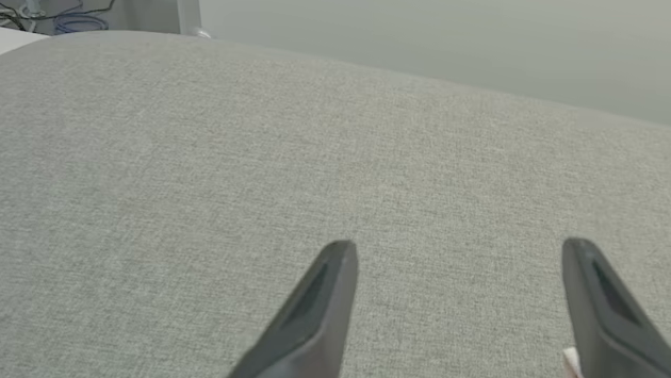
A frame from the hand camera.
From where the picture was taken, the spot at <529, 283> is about 24.1cm away.
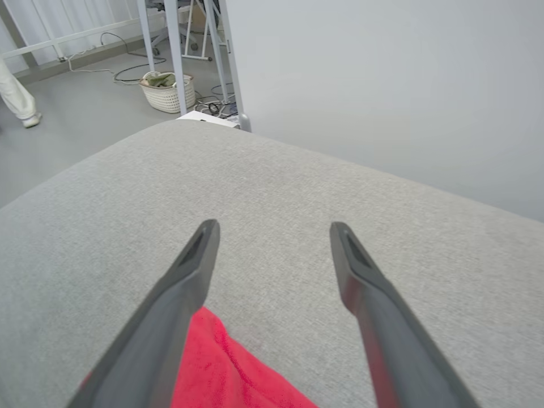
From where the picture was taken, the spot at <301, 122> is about 76.0cm away.
